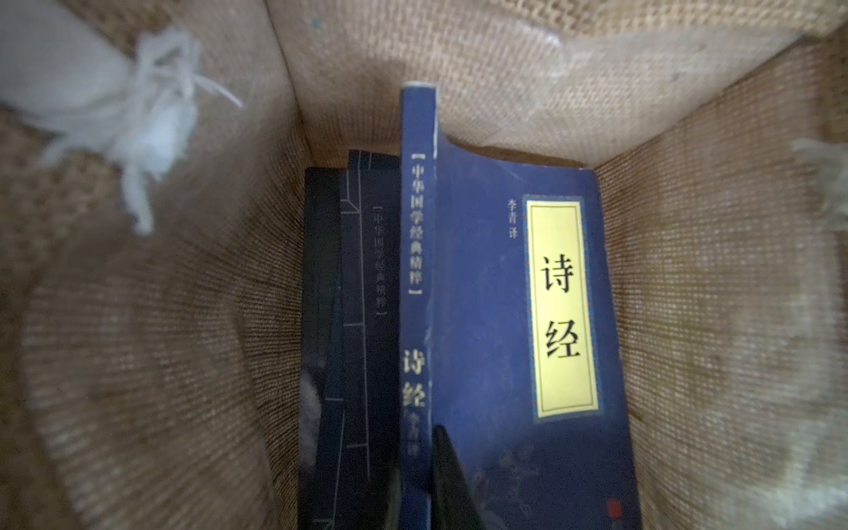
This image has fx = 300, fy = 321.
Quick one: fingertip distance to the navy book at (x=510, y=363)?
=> The navy book at (x=510, y=363) is 5.1 centimeters away.
